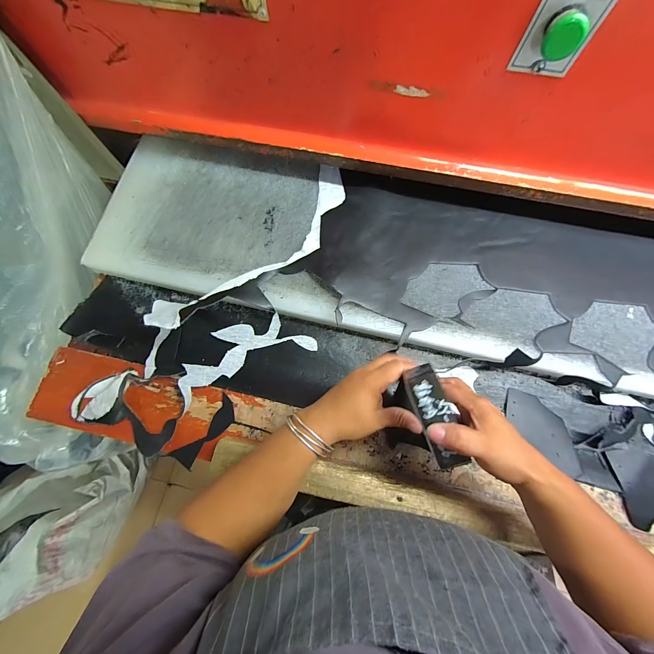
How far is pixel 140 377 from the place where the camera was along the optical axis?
42.0 centimetres

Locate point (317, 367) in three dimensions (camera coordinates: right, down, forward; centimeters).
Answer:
(-1.6, 6.5, 45.6)

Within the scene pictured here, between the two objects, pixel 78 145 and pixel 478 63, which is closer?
pixel 478 63

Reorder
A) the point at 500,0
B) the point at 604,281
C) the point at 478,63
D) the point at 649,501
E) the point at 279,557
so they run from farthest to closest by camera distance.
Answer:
the point at 604,281 > the point at 649,501 > the point at 478,63 > the point at 500,0 > the point at 279,557

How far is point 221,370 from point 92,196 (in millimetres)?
394

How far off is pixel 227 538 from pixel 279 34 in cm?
53.6

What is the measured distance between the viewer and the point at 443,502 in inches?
14.18

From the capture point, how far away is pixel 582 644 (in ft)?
0.561

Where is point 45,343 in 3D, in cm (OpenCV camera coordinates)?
(-46.7, 2.8, 47.0)

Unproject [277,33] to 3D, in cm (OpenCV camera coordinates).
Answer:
(-5.6, -33.3, 32.2)

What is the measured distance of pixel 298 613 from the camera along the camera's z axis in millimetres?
167

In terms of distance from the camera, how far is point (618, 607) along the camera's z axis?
0.246 m

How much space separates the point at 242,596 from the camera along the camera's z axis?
196 mm

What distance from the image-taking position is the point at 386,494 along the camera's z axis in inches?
14.10

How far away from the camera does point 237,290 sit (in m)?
0.437

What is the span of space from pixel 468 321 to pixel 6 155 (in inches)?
27.83

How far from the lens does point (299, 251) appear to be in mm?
461

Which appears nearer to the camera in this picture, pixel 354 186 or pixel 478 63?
pixel 478 63

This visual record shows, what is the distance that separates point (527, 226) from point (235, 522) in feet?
1.945

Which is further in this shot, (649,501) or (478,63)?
(649,501)

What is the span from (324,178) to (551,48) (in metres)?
0.319

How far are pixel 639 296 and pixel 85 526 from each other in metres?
1.523

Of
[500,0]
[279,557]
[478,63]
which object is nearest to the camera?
[279,557]
